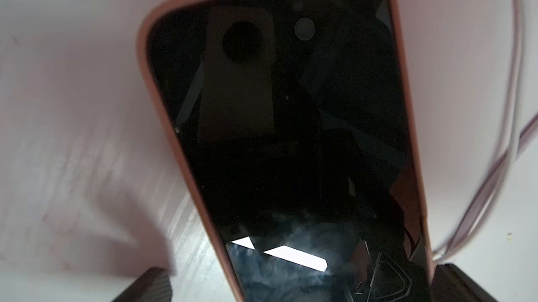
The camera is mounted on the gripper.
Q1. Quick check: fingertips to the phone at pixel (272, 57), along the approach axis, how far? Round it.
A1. 1 inch

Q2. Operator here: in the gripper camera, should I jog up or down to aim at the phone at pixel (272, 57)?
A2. Up

